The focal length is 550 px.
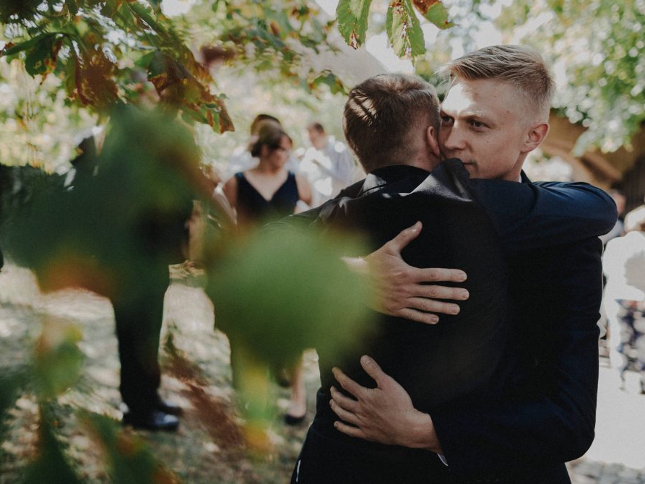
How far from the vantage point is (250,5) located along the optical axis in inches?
60.3

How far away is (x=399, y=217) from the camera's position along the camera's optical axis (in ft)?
3.61

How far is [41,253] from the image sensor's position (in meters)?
0.60

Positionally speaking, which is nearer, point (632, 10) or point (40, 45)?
point (40, 45)

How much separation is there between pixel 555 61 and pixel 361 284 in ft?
26.9

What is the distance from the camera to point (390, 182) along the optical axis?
1181 millimetres

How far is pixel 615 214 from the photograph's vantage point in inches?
49.0

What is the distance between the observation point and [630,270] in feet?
18.4

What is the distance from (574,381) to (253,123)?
104 centimetres

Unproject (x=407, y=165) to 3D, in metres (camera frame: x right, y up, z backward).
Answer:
(0.20, 0.18, -1.25)

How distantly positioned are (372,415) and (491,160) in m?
0.62

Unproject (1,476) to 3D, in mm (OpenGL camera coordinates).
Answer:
(-334, -244, -568)

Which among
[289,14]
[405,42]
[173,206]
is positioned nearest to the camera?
[173,206]

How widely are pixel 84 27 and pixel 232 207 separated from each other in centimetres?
36

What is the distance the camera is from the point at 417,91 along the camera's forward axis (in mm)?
1269

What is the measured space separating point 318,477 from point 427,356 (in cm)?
42

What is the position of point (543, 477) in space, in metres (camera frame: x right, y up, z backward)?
(0.48, -0.51, -1.19)

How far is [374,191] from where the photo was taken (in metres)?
1.16

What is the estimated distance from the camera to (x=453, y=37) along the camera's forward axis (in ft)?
17.5

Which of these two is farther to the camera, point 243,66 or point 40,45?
point 243,66

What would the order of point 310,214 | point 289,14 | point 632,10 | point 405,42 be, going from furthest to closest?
point 632,10
point 289,14
point 310,214
point 405,42

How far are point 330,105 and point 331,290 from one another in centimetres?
688

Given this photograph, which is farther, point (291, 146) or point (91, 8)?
point (291, 146)
